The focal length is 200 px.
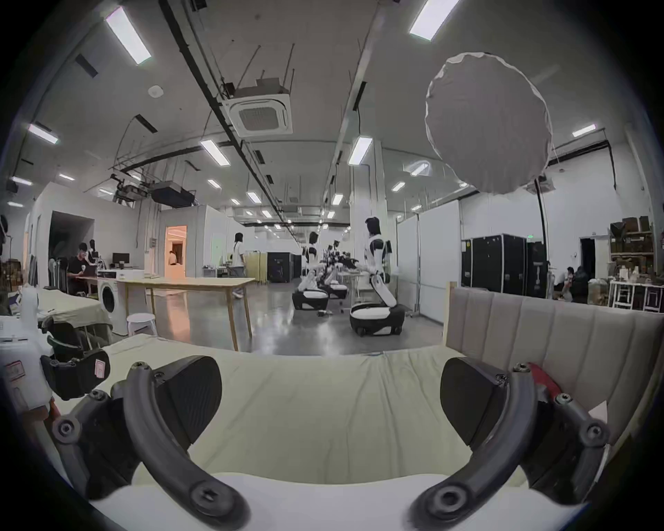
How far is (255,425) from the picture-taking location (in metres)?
0.419

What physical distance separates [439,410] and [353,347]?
1.650 m

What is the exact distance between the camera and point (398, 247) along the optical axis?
397.4 cm

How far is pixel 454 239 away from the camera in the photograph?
2.255 meters

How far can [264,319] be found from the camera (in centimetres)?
314.6

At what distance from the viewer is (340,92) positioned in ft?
11.751

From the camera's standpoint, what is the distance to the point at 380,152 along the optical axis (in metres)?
5.754

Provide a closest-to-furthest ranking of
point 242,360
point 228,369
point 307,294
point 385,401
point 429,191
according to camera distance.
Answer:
point 385,401 → point 228,369 → point 242,360 → point 307,294 → point 429,191

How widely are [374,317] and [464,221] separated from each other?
23.399ft

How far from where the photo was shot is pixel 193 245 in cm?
579.1

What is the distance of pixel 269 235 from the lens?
7.832 meters

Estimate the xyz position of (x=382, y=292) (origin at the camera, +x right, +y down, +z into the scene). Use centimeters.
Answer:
(64.6, 34.7, 245.6)

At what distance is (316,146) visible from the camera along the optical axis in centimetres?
598.2

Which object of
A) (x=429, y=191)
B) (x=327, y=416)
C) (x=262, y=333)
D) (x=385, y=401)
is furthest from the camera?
(x=429, y=191)

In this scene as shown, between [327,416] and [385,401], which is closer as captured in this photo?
[327,416]

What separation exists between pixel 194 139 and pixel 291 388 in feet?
23.759

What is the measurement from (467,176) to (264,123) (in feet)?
10.200

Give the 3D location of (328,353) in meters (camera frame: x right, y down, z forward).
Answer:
(-0.036, 0.919, 1.914)

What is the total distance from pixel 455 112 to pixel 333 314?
3.274m

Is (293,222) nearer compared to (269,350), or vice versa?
(269,350)

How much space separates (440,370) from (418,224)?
288.2 centimetres

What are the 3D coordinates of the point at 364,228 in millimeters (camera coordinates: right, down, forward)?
(987, -1135, 5824)
